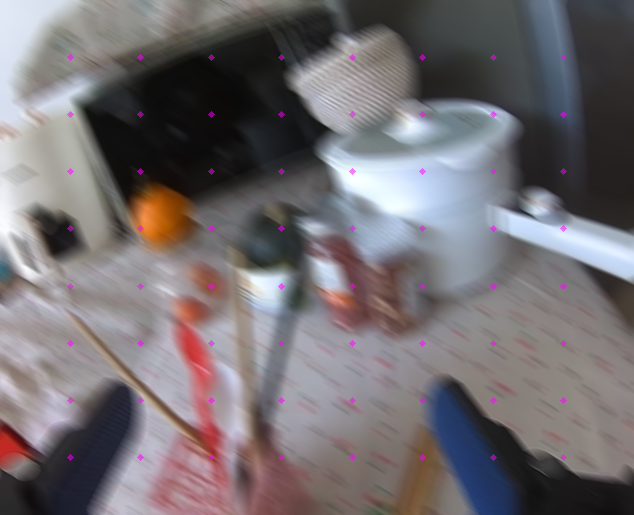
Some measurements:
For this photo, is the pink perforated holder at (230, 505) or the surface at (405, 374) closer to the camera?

The pink perforated holder at (230, 505).

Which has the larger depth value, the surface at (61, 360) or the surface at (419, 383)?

The surface at (61, 360).

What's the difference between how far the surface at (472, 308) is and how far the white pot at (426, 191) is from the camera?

Around 0.056 m.

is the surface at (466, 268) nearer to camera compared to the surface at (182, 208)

Yes.

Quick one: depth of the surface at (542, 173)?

Around 0.567 m.

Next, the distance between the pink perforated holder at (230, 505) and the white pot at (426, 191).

Around 0.325 m.

